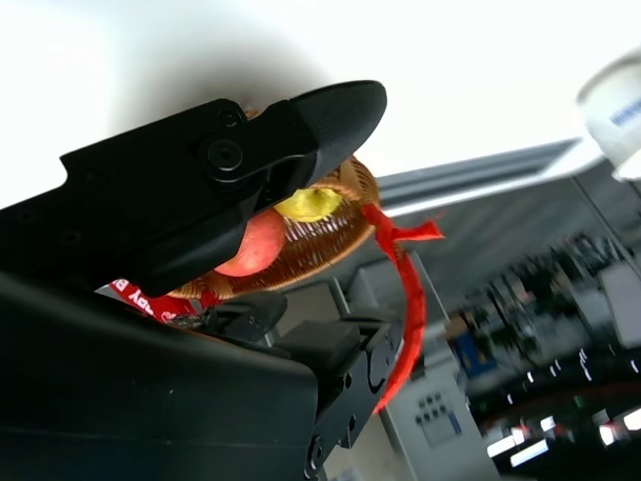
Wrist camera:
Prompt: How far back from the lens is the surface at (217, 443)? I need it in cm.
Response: ~6.8 centimetres.

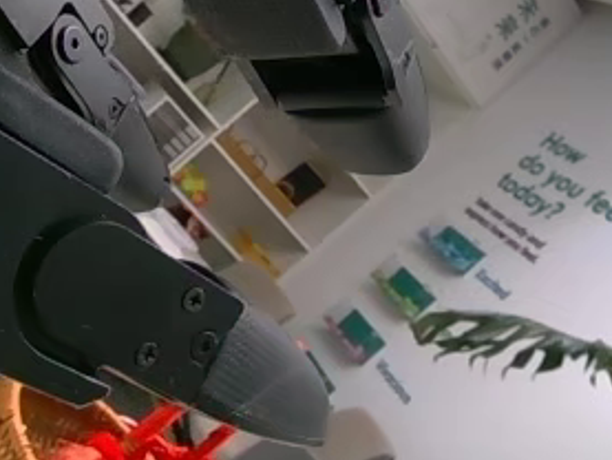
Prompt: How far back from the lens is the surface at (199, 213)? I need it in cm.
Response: ~413.5 centimetres.

